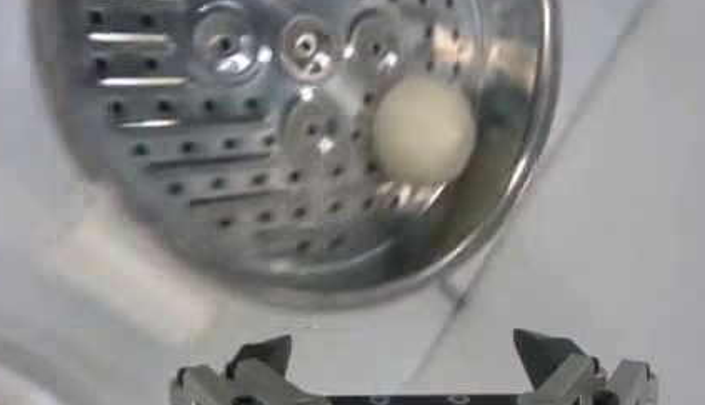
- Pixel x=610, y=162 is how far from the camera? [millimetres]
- Roughly 592 millimetres.
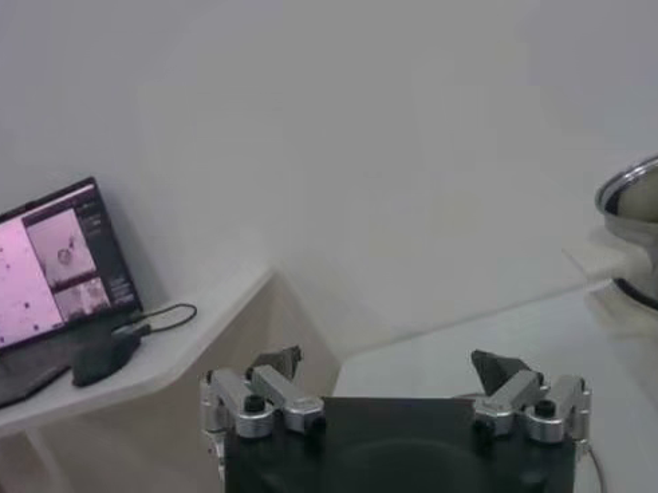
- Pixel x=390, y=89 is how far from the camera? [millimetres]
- Roughly 666 millimetres.
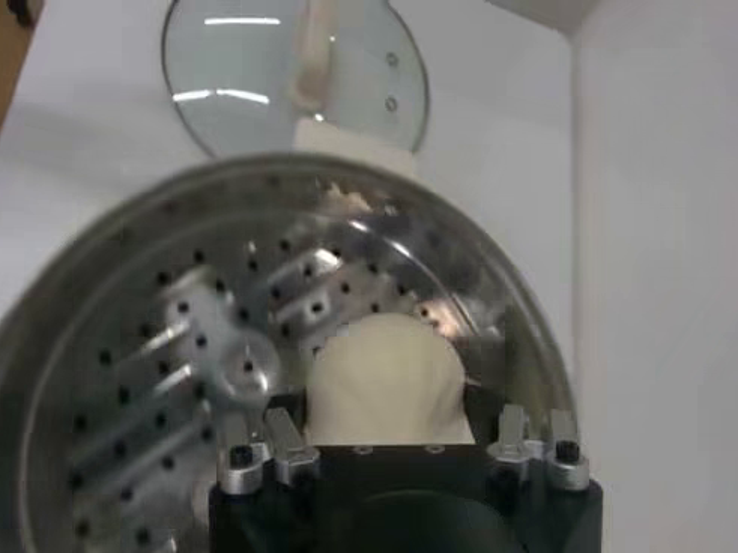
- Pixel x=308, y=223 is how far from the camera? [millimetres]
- Roughly 310 millimetres.
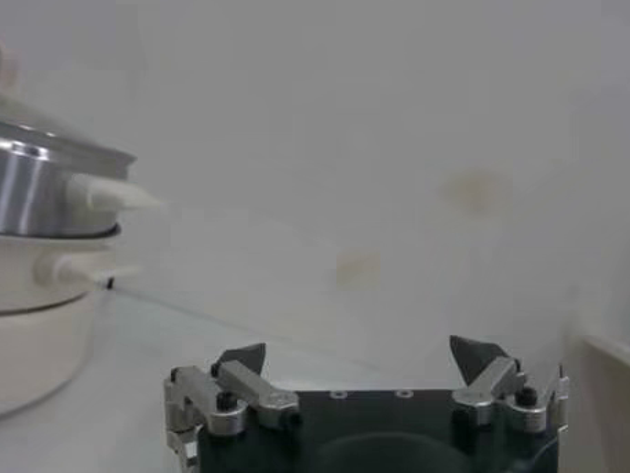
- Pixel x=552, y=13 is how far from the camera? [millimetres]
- Roughly 703 millimetres.
